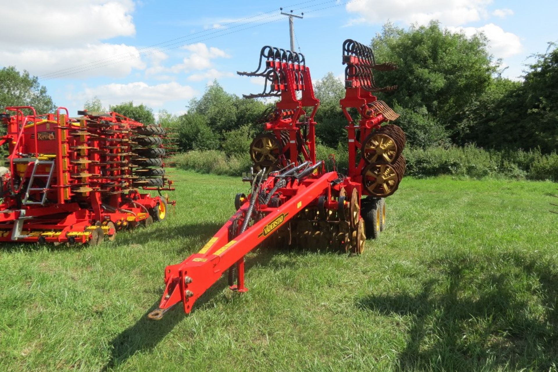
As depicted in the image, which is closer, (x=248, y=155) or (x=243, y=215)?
(x=243, y=215)

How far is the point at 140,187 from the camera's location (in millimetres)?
8867

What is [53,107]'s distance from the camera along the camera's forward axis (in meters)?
48.9

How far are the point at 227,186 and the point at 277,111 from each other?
33.7 feet

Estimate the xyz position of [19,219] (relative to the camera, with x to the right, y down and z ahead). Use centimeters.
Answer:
(-394, 51, 671)

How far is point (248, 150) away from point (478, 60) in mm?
14521

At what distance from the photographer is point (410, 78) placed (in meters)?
24.0

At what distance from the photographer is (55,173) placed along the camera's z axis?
286 inches

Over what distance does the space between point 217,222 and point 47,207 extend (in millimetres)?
3056

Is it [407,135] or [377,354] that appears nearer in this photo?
[377,354]

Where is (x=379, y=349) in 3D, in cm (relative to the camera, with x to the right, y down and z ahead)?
(83, 134, 365)

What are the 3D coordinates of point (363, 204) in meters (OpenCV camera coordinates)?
(1.45, 0.32, 7.61)

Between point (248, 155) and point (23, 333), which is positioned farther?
point (248, 155)

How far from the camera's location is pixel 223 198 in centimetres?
1295

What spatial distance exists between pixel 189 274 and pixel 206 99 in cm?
6721

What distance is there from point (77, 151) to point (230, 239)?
4.00 metres

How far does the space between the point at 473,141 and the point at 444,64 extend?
4917 mm

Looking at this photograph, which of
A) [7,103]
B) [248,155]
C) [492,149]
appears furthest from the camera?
[7,103]

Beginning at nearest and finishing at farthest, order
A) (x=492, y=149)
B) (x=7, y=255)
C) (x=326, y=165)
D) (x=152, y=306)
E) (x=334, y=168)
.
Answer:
(x=152, y=306)
(x=7, y=255)
(x=334, y=168)
(x=326, y=165)
(x=492, y=149)

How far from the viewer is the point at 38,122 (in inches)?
297

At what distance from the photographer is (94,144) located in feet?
25.2

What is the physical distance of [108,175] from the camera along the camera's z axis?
26.5 ft

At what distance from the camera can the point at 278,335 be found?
3936 mm
